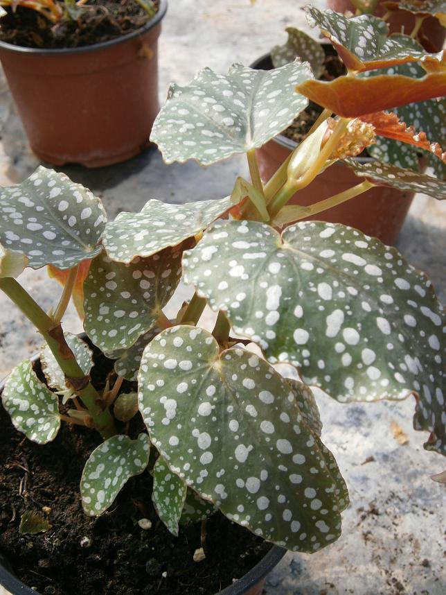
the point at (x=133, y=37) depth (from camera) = 62.4 cm
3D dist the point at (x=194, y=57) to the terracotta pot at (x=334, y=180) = 30.4 cm
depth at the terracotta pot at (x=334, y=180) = 56.4 cm
